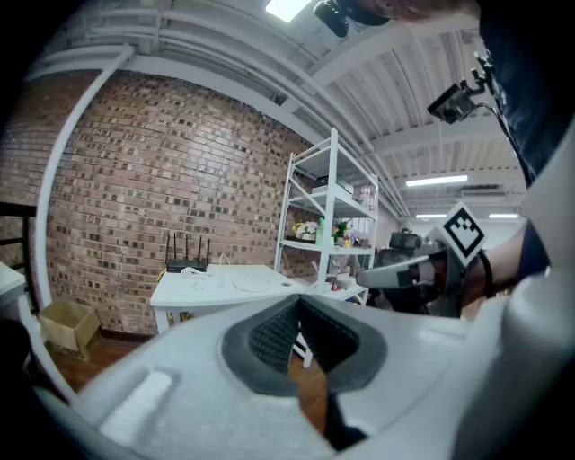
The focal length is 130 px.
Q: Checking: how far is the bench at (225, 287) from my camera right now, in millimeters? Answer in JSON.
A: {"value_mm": 640}
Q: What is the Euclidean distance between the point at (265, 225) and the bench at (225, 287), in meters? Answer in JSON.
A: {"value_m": 0.718}
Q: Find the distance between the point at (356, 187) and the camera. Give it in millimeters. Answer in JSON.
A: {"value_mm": 1526}
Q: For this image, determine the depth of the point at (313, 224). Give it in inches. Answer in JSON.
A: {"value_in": 45.3}
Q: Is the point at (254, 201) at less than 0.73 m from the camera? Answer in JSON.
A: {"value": false}
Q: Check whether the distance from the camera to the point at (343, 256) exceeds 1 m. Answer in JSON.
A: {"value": true}
